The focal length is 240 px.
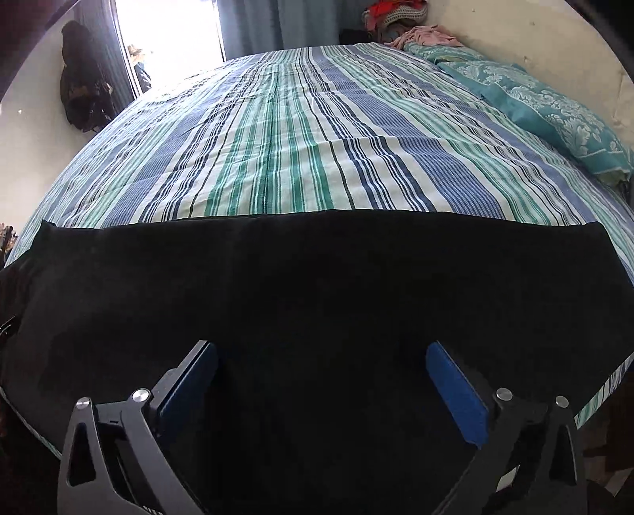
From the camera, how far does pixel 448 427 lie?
0.085 metres

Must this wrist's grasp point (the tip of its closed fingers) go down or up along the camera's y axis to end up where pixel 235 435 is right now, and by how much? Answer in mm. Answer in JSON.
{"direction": "down", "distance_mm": 38}

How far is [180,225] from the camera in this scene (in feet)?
0.497

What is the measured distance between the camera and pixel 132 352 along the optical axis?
0.357 ft

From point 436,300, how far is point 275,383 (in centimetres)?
9.2

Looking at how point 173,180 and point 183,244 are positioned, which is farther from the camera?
point 173,180

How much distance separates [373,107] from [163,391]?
41.3 centimetres

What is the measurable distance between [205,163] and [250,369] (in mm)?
228

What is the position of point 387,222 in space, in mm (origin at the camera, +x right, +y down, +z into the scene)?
(42, -31, 145)

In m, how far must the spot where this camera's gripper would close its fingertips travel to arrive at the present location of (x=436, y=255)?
0.082

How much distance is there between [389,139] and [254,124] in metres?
0.185

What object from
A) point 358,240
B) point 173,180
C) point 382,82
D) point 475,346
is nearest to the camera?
point 475,346

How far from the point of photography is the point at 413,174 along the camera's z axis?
184 millimetres

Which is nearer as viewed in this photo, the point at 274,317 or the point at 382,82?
the point at 274,317

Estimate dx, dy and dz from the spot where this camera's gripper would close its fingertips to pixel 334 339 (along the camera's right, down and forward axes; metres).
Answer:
(0.006, -0.005, -0.016)

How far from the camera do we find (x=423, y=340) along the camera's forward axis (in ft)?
0.360

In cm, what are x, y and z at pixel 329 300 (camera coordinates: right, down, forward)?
(0.5, 1.4, 12.3)

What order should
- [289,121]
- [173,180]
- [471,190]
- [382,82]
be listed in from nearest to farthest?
[471,190] < [173,180] < [289,121] < [382,82]

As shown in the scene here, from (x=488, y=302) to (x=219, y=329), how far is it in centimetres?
15.0

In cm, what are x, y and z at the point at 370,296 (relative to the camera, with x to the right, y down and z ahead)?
(2.6, 1.2, 12.3)

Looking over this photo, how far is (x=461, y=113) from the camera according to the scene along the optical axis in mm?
305

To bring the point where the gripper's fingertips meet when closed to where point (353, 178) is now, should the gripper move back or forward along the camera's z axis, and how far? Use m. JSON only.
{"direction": "forward", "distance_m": 0.053}

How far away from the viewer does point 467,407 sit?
62 mm

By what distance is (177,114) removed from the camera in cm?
39.3

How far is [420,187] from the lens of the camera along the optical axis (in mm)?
174

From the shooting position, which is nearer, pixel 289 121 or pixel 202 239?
pixel 202 239

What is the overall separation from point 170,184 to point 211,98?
40.3cm
